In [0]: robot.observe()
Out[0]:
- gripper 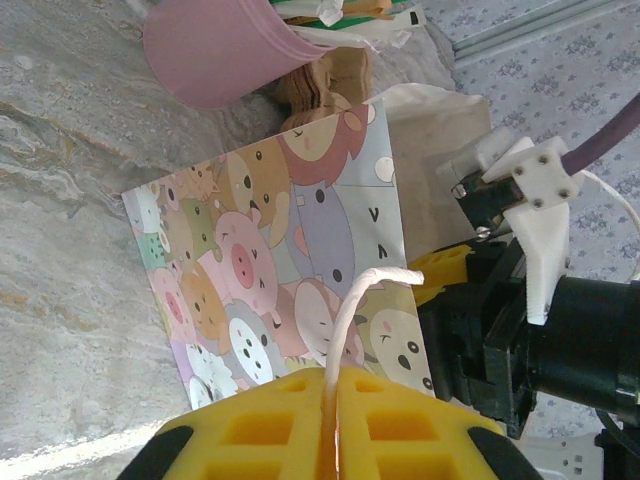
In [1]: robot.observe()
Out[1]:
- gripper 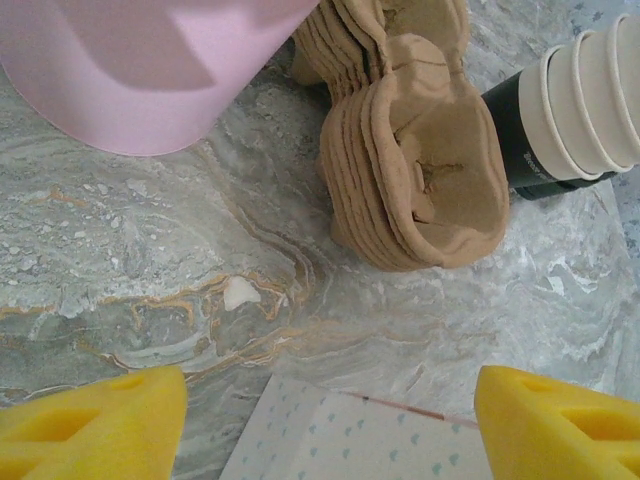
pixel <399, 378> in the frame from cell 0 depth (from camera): 0.170 metres
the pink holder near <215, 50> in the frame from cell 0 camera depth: 0.305 metres
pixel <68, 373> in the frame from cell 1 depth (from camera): 0.167 metres
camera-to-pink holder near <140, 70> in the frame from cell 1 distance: 0.128 metres
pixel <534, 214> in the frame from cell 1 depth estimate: 0.416 metres
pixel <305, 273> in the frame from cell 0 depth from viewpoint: 0.187 metres
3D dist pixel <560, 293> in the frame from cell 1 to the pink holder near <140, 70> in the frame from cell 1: 0.449 metres
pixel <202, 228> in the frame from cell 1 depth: 0.210 metres
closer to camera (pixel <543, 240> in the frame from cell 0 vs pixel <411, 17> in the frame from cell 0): pixel <543, 240> in the frame from cell 0
